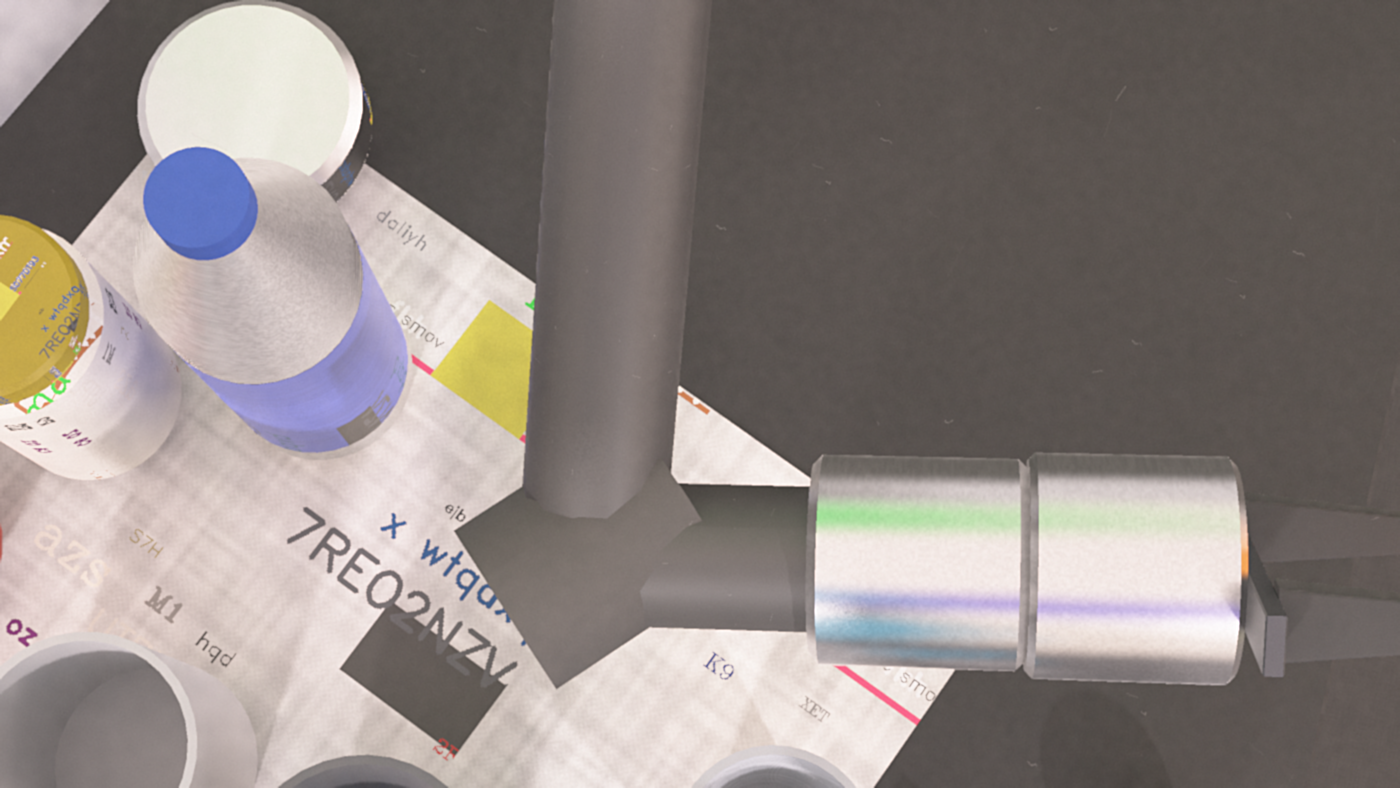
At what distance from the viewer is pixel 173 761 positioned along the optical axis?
2.517ft

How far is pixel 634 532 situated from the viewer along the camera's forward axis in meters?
0.64

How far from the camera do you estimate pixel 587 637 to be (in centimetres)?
64.0

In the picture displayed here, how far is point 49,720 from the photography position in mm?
749

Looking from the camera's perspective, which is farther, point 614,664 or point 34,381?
point 614,664

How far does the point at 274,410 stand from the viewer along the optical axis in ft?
2.33

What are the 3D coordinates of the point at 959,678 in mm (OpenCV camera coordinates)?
(97, 106, 782)

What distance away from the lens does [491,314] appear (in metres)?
0.81

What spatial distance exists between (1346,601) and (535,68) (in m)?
0.40

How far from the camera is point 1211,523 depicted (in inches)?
24.04

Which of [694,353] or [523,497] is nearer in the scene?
[523,497]

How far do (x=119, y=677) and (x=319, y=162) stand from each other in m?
0.20

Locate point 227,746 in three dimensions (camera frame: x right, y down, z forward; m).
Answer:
(-0.163, 0.121, 0.720)

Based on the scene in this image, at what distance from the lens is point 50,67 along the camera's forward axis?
2.725 ft

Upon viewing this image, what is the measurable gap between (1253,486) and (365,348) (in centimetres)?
34.1

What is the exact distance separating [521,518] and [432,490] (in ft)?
0.53

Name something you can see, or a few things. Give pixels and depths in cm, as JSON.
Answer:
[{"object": "bottle", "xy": [271, 301], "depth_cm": 63.1}]

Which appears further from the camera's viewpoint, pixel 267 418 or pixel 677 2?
pixel 267 418
